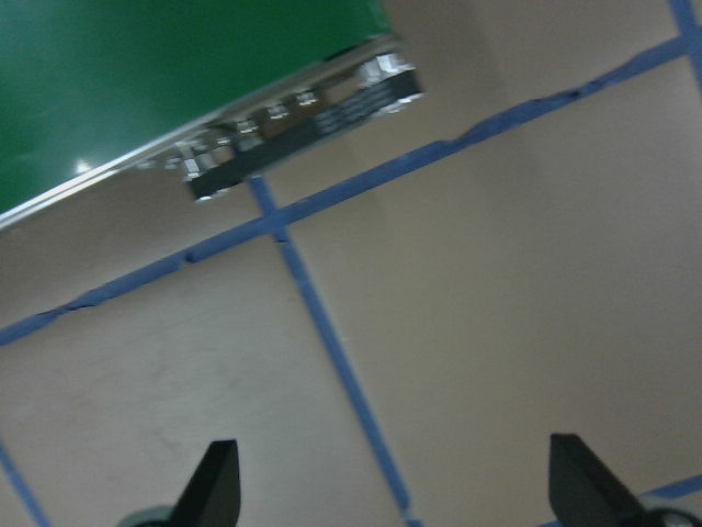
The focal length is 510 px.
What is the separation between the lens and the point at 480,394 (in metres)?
0.30

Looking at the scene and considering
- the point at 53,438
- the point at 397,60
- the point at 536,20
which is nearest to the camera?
the point at 397,60

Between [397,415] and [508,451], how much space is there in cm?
7.1

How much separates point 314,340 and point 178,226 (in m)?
0.10

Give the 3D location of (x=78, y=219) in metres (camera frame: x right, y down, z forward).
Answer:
(-0.166, -0.026, 0.304)

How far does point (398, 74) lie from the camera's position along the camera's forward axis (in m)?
0.22

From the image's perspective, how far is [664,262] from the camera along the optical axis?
0.28m

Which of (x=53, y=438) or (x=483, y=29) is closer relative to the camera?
(x=483, y=29)

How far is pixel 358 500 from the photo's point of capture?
0.32m

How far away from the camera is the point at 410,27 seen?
270 mm

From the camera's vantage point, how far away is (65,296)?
31.4 cm

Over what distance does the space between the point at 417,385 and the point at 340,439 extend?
0.06 meters

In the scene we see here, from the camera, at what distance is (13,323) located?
0.32 m

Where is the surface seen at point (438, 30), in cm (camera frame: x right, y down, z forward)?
(4.4, -12.4, 27.0)

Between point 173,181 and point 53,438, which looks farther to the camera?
point 53,438

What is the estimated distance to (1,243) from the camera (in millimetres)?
311

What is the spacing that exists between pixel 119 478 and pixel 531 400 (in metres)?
0.27

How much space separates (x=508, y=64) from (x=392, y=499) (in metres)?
0.27

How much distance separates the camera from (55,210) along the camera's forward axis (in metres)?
0.30

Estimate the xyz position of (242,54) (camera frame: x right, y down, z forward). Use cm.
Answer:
(-4.7, -8.7, 21.2)

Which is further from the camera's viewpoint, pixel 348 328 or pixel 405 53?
pixel 348 328

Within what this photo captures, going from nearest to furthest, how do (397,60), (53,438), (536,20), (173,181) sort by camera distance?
(397,60), (536,20), (173,181), (53,438)

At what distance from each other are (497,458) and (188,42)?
28.3cm
